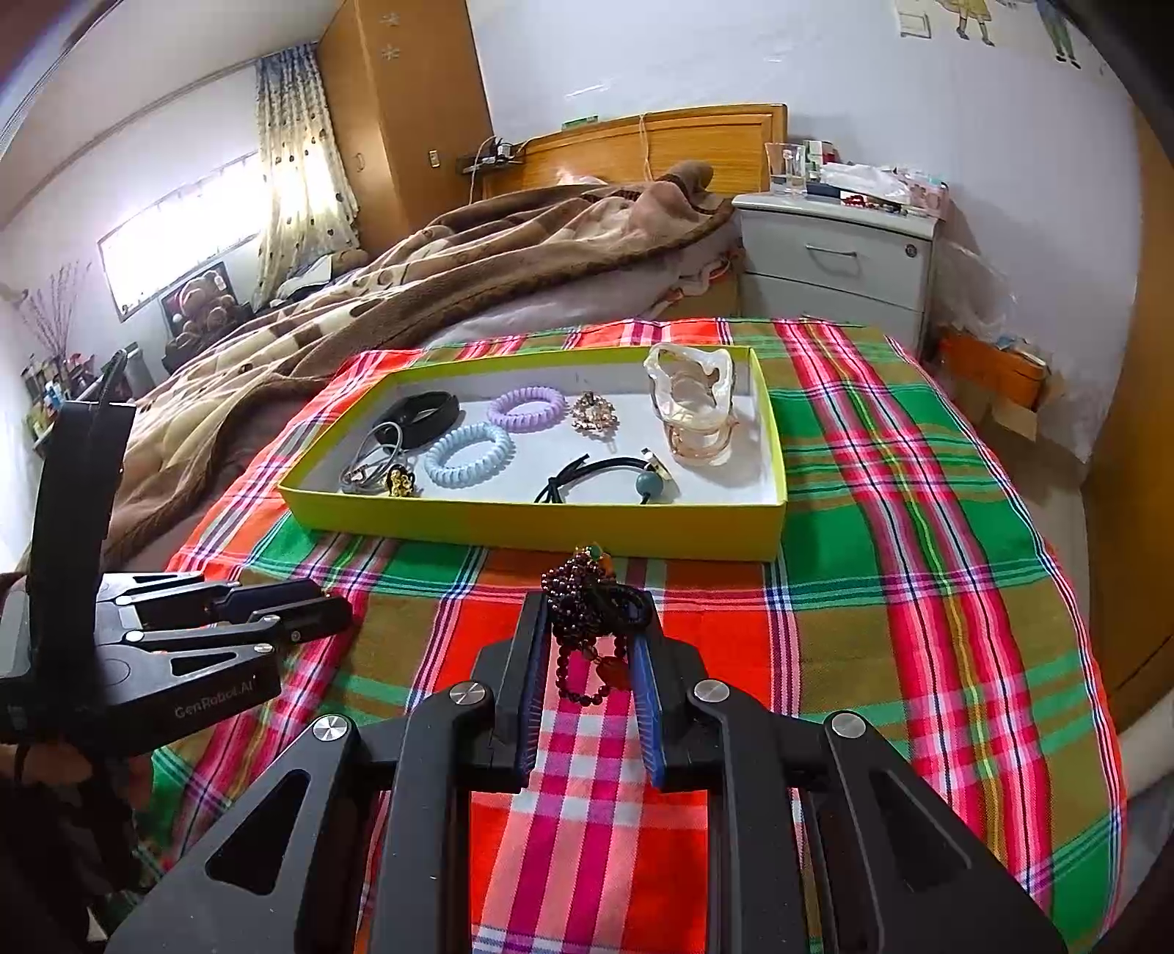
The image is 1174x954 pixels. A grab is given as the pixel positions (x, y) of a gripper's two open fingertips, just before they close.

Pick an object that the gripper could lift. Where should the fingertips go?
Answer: [[634, 412], [745, 401]]

